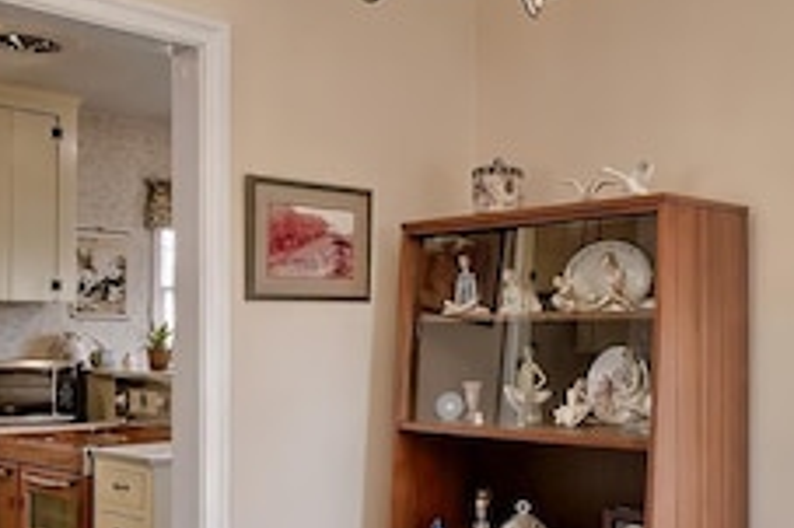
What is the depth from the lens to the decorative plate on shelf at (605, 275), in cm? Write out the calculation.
Opposite edges: (556, 280), (654, 280)
Real size across the line of sight ≈ 26.5 cm
Size in the image = 654 − 556 = 98 px
Focal length ≈ 1030 px
Distance = focal length × real size ÷ size in the image = 1030 × 26.5 ÷ 98 = 278.5 cm
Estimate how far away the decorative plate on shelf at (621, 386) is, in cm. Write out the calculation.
Opposite edges: (618, 345), (617, 425)
Real size across the line of sight ≈ 21.9 cm
Size in the image = √((618 − 617)² + (425 − 345)²) = 80 px
Distance = focal length × real size ÷ size in the image = 1030 × 21.9 ÷ 80 = 282.0 cm
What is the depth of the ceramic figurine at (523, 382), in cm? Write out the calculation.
Opposite edges: (526, 346), (527, 426)
Real size across the line of sight ≈ 23.2 cm
Size in the image = √((527 − 526)² + (426 − 346)²) = 80 px
Distance = focal length × real size ÷ size in the image = 1030 × 23.2 ÷ 80 = 298.7 cm
